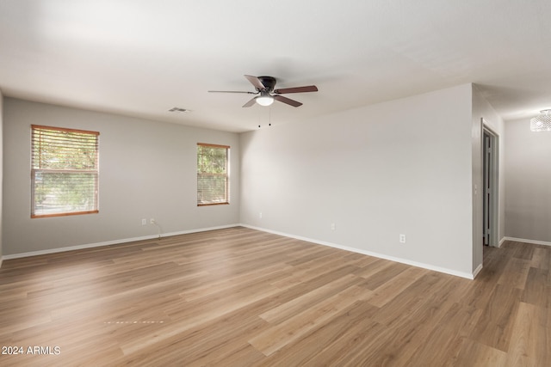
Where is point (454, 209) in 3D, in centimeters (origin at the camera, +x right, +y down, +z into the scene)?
(243, 35, 363)

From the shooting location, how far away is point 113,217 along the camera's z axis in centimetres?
525

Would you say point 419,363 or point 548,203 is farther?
point 548,203

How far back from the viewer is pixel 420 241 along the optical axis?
3943 mm

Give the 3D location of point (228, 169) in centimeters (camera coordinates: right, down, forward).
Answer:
(-126, -37, 716)

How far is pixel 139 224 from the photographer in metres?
5.59

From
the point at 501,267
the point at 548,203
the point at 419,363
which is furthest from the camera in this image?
the point at 548,203

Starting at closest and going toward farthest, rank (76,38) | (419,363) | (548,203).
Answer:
(419,363) → (76,38) → (548,203)

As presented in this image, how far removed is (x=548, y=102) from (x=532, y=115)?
1.01 metres

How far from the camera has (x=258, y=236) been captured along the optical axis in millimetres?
5930

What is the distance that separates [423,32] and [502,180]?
4696 mm

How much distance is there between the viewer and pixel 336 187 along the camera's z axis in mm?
5062

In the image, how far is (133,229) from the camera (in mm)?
5512

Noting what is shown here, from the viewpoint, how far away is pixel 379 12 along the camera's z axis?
6.56 feet

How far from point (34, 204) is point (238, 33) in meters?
4.61

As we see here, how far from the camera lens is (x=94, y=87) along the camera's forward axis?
369 cm

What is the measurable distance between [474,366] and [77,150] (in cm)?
616

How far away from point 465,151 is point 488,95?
1.15 meters

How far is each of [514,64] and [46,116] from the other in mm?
6700

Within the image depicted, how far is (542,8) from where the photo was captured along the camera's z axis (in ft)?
6.28

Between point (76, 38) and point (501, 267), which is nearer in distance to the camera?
point (76, 38)

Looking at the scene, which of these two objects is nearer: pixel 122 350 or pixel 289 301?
pixel 122 350

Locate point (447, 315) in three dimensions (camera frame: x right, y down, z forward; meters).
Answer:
(1.64, 1.26, 2.54)
